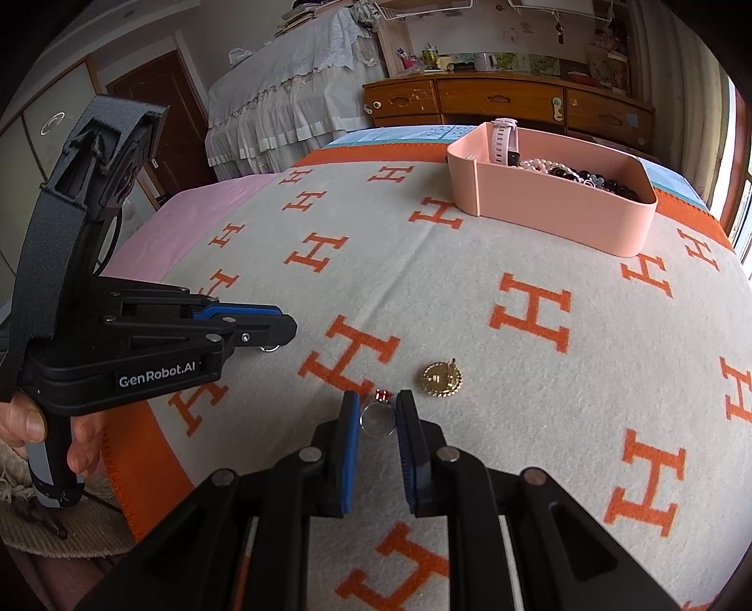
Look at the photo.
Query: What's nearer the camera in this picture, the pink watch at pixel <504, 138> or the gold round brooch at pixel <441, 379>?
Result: the gold round brooch
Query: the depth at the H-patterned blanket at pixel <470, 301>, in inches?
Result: approximately 6 in
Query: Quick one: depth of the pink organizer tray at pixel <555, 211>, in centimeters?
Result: approximately 16 cm
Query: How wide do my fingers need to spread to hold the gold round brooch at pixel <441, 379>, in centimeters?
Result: approximately 2 cm
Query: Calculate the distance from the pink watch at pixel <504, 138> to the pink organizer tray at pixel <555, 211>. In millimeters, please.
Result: approximately 83 mm
